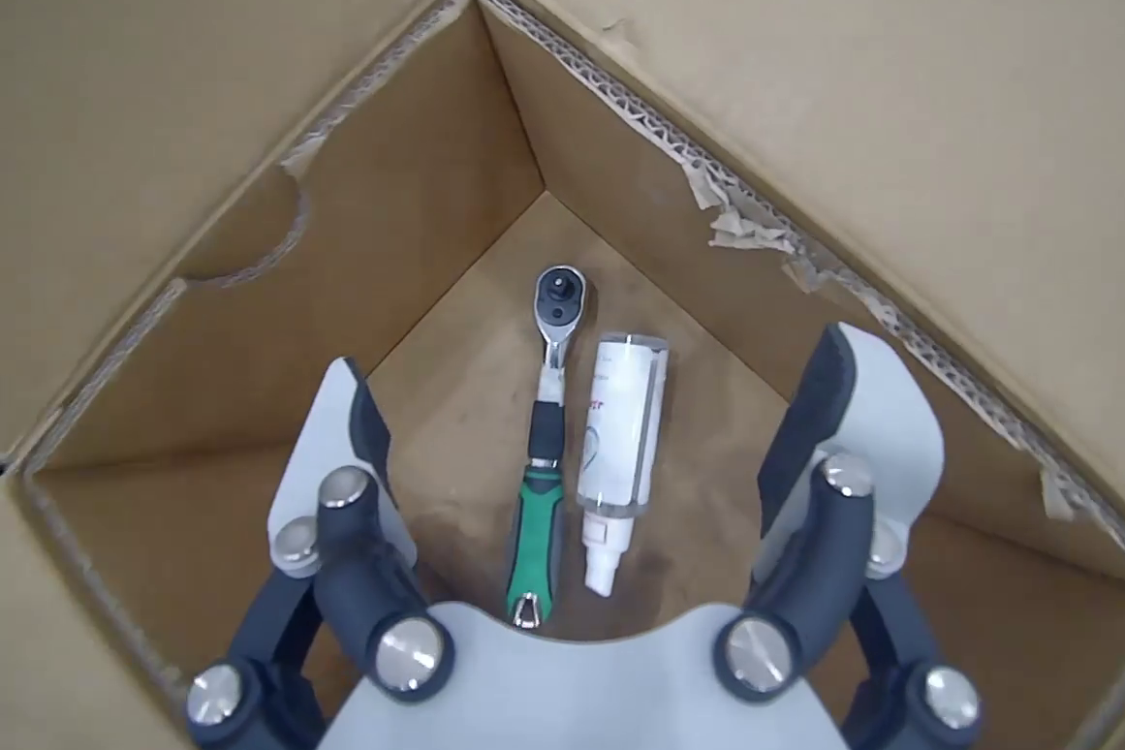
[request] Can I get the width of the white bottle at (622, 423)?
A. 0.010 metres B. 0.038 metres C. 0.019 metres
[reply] B
